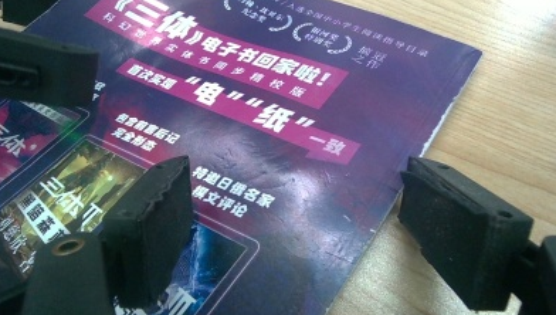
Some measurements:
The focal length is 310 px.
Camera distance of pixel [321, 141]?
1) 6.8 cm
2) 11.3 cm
2)
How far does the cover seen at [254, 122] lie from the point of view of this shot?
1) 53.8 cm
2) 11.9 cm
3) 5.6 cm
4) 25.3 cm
2)
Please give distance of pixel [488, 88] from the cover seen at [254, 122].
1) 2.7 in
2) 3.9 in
2)
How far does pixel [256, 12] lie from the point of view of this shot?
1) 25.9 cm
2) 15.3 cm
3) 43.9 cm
2)
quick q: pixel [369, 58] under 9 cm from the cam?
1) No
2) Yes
1)
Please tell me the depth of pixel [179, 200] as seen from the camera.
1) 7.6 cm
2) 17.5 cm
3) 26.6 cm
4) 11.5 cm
1)
